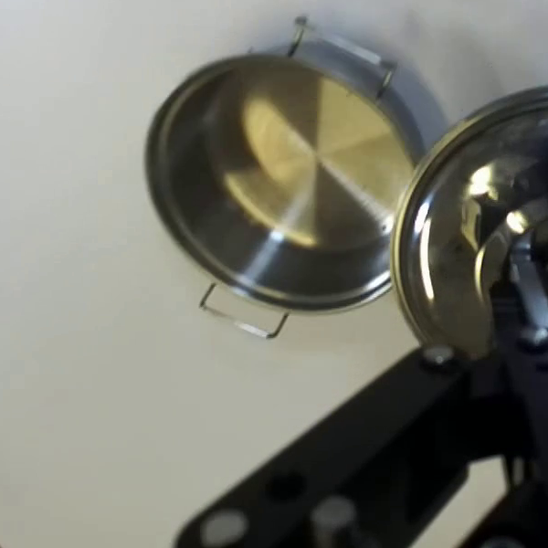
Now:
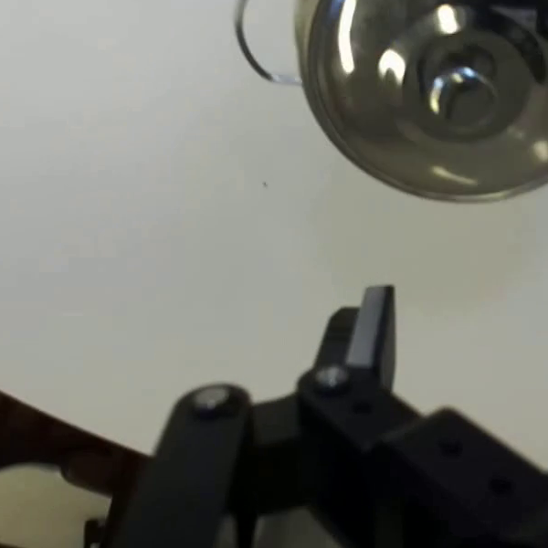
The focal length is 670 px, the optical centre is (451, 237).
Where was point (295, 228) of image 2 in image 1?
out of view
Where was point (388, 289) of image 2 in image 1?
on the gripper
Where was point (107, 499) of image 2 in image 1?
out of view
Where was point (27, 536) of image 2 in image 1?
out of view
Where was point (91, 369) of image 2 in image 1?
out of view
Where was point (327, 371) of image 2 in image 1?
on the gripper
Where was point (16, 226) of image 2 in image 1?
out of view
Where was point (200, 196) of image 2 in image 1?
out of view
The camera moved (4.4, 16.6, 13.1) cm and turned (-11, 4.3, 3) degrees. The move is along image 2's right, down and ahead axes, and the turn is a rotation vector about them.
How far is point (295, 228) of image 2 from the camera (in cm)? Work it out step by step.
Match in image 1: out of view, so can't triangulate
Depth ≈ 32.3 cm
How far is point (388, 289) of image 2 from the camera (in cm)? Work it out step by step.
Match in image 1: it moves with the camera, so can't triangulate
Depth ≈ 15.2 cm
